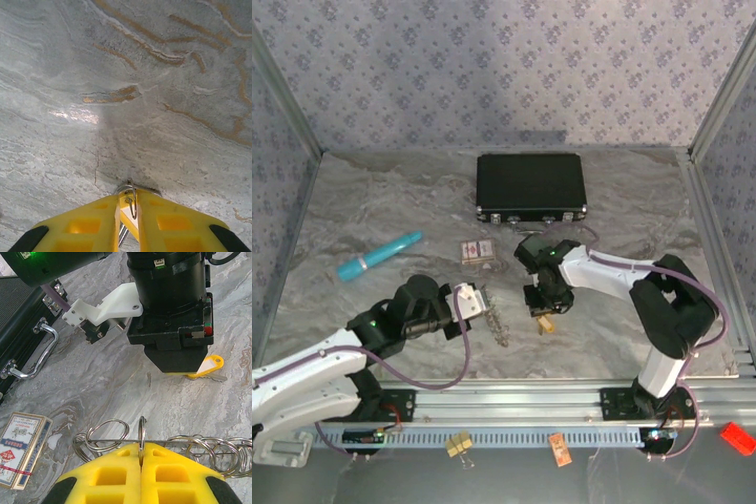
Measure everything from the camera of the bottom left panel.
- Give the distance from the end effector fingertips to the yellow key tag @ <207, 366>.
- ~18.7 cm
